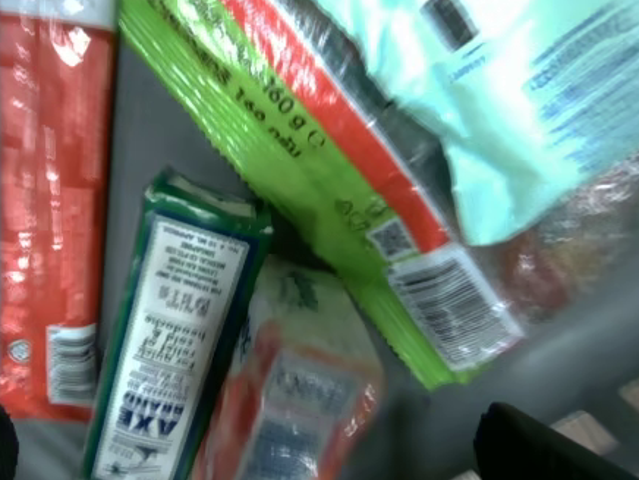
In the pointing direction, the distance still to close between the jaws and the green packet at (204, 235) is 1.2in.
The lateral offset of the green packet at (204, 235) from the gripper fingertips is 0.4in left.
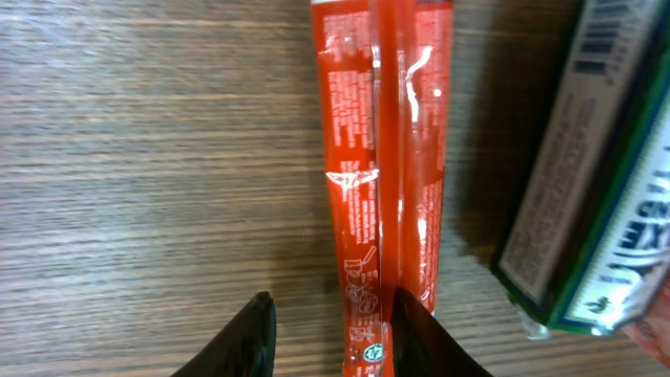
The lateral offset of the green packet at (589, 183) from the gripper fingertips is 2.3in right.
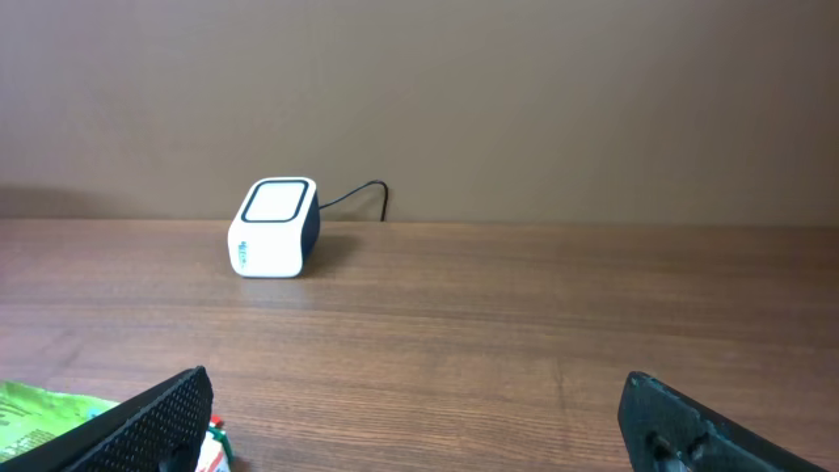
The lateral offset of the green packet from the gripper fingertips is 10.7in left.
